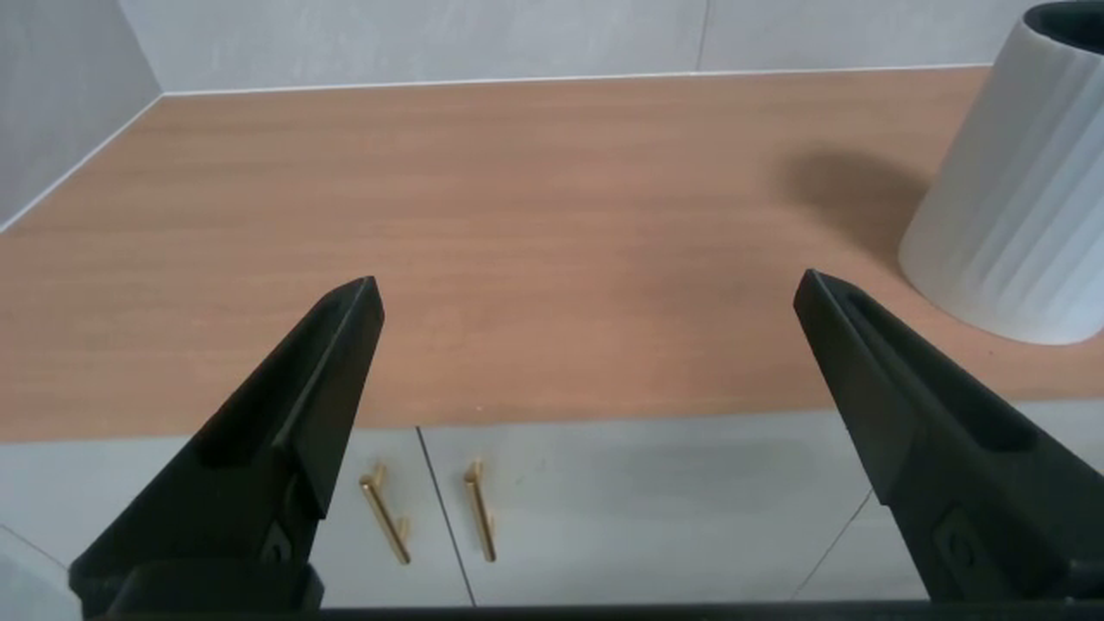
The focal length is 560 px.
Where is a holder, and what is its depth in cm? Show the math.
Pixel: (1018, 190)
Opposite edges: (1001, 49), (1001, 335)
Apparent span = 335 - 49 = 286 px
Real span ≈ 19.6 cm
Depth = focal length × real span / apparent span = 560 × 19.6 / 286 = 38.4 cm
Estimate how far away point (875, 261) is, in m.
0.47
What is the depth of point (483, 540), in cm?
49.6
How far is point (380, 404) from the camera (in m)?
0.37
